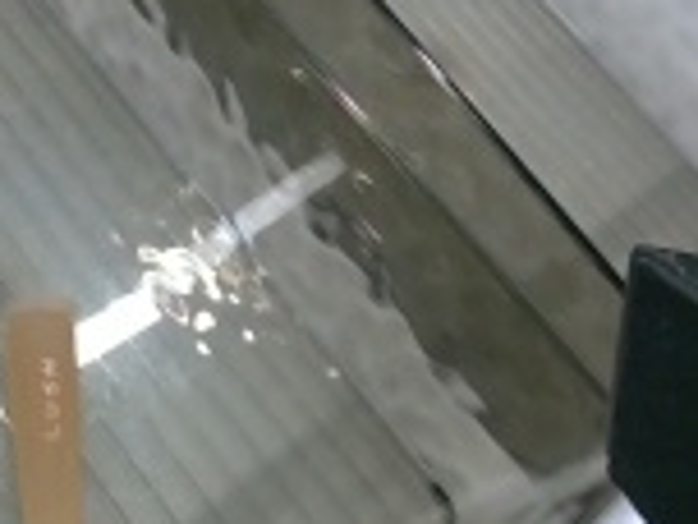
Input: Give the depth of the wooden spoon located at [43, 443] relative to the camera.
A) 10.8 cm B) 23.2 cm
Output: B)
Input: Of pixel [360, 484] and pixel [553, 365], which is a longer way from the camera?
A) pixel [360, 484] B) pixel [553, 365]
Output: A)
Input: For the log: distance between the wooden spoon located at [43, 443] and pixel [158, 112]?
A) 19.3 cm B) 11.0 cm
Output: B)
Input: Measure the straight-line distance from pixel [415, 112] to pixel [130, 57].
A) 18.9 cm B) 4.3 cm C) 9.0 cm D) 2.1 cm
Output: C)
Input: For this image, determine the depth of pixel [415, 112].
A) 13.8 cm B) 93.2 cm C) 26.0 cm D) 49.3 cm
Output: C)
Input: Pixel [406, 62] is how far from the camera?
A) 36.5 cm B) 73.0 cm C) 51.6 cm D) 25.8 cm
Output: D)
Input: i need the depth for pixel [158, 112]
A) 7.6 cm B) 18.8 cm C) 12.0 cm D) 29.5 cm
Output: D)
